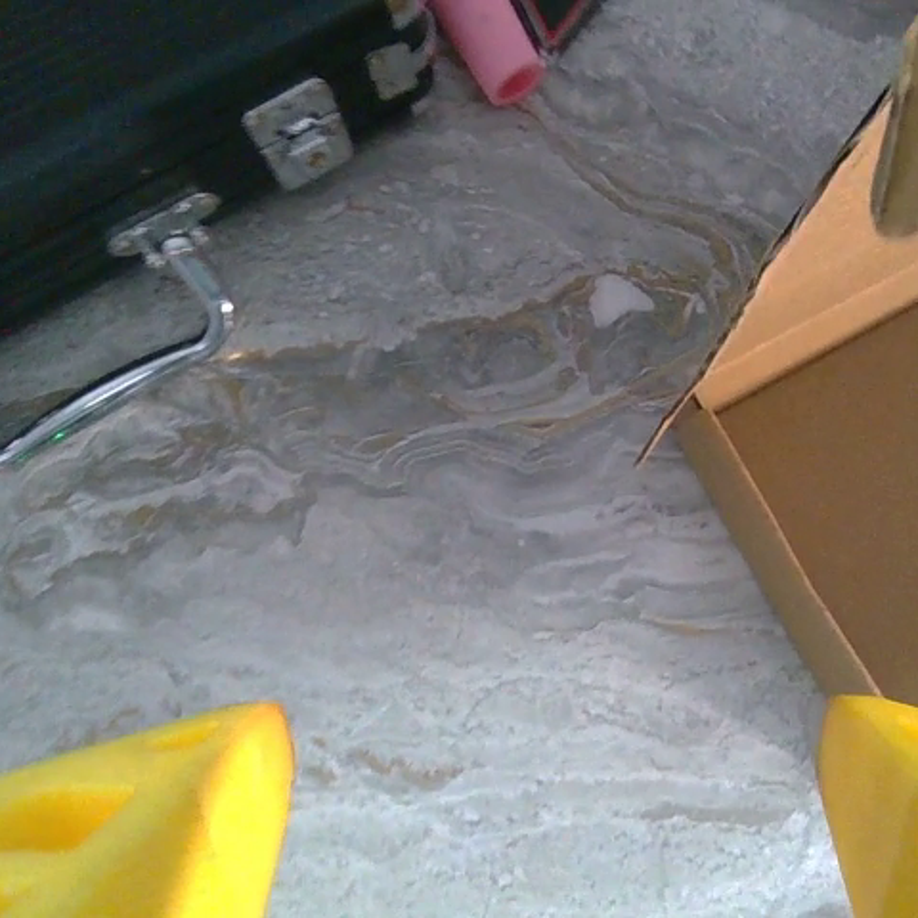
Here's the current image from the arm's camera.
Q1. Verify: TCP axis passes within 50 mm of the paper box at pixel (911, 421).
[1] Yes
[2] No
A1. [2] No

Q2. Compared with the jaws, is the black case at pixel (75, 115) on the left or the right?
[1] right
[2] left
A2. [2] left

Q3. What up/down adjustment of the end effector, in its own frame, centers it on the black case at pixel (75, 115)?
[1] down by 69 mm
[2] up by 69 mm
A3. [2] up by 69 mm

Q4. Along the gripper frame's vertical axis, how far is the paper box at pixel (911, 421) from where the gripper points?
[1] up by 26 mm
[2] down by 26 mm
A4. [2] down by 26 mm

